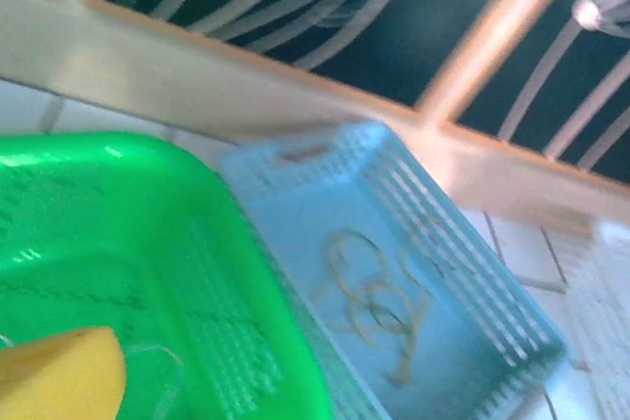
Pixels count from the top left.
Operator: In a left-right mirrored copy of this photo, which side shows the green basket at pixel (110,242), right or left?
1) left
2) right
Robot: 2
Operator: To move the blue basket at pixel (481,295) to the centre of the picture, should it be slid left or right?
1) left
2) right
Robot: 1
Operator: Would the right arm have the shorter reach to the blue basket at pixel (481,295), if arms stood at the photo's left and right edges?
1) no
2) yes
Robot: 2
